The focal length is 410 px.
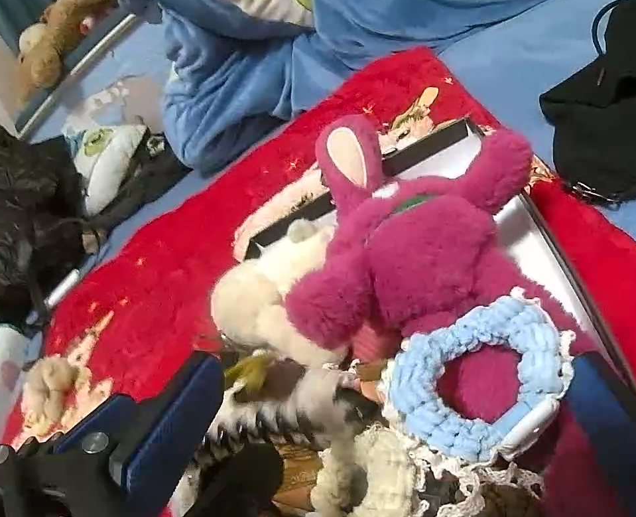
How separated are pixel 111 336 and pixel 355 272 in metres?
0.49

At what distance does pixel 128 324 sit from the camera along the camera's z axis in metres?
0.52

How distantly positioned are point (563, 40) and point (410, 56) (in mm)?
232

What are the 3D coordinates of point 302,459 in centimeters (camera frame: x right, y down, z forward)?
(-1.0, 8.7, 16.3)

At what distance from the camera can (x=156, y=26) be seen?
104.6cm

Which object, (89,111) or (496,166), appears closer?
(496,166)

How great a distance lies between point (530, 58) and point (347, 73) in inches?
13.71

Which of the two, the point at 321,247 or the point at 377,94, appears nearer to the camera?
the point at 321,247

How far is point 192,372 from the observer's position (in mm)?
99

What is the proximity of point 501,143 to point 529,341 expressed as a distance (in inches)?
4.63

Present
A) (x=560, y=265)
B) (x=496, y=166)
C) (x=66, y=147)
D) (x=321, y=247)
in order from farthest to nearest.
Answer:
(x=66, y=147) > (x=321, y=247) > (x=496, y=166) > (x=560, y=265)

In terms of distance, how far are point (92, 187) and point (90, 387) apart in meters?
0.86

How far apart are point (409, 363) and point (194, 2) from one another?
0.74 meters

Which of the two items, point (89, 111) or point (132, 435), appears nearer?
point (132, 435)

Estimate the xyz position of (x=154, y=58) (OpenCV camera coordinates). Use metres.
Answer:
(-0.548, -0.610, 1.115)

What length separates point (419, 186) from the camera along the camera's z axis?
0.20 m

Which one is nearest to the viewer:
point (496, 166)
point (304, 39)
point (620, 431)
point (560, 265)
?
point (620, 431)

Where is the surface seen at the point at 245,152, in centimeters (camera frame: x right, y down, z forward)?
(-14.9, -20.5, 78.7)

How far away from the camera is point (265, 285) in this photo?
0.25m

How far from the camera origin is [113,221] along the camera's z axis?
1034 millimetres

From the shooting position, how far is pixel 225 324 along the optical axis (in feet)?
0.83

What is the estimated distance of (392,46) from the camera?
0.62 m

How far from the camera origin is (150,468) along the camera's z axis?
0.240 ft
